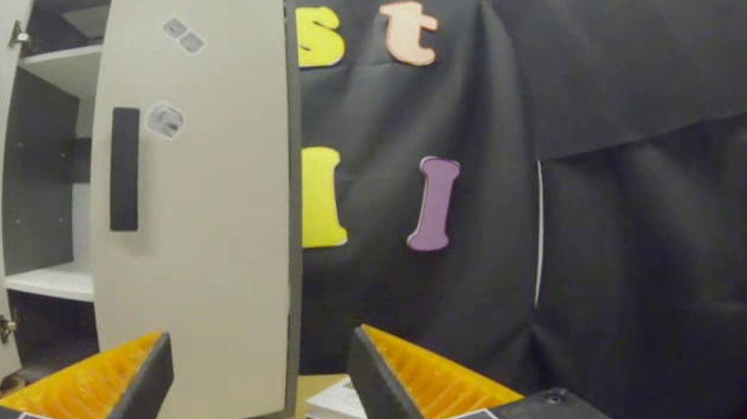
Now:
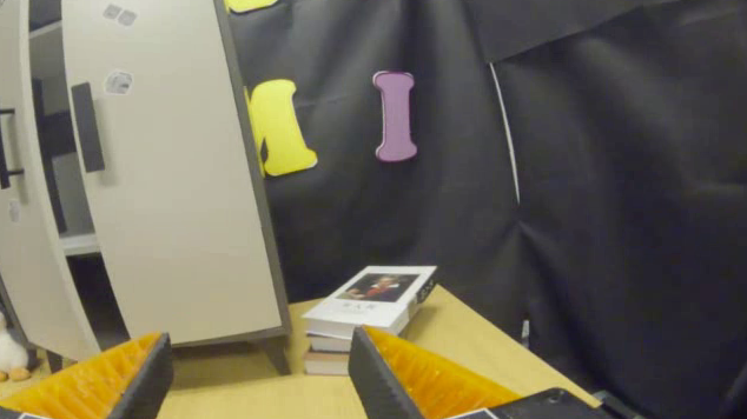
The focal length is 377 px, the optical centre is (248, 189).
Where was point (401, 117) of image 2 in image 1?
[440, 206]
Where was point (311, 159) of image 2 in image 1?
[341, 237]
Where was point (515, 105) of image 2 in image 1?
[555, 205]
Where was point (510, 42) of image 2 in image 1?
[564, 142]
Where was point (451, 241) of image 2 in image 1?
[462, 334]
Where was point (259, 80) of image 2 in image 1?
[305, 144]
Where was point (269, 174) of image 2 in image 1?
[302, 242]
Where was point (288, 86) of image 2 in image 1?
[332, 156]
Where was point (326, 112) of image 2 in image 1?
[366, 190]
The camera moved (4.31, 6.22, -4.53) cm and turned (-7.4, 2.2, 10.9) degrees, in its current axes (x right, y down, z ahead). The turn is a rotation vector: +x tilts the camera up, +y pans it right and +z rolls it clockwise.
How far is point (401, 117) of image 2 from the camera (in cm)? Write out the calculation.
Same point in image 1: (440, 206)
Lens distortion: too large to triangulate
Estimated depth ≈ 101.5 cm
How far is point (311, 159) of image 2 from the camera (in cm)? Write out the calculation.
Same point in image 1: (341, 237)
Lens distortion: too large to triangulate
Estimated depth ≈ 103.7 cm
